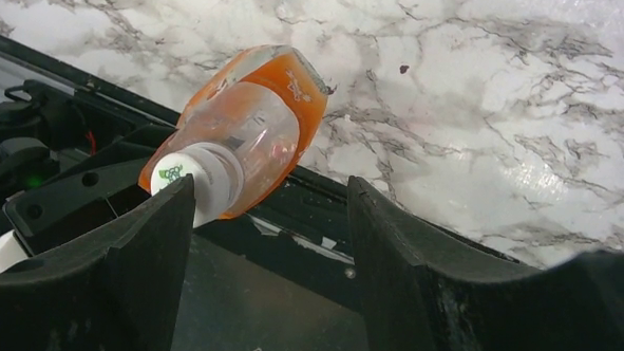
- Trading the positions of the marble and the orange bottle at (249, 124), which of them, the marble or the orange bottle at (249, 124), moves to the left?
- The marble.
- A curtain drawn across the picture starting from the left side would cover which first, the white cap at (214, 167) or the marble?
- The white cap.
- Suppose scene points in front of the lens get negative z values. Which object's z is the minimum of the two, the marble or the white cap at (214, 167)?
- The marble.
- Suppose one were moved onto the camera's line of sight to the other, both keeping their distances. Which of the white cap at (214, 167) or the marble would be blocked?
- The marble.
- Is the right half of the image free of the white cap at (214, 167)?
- Yes.
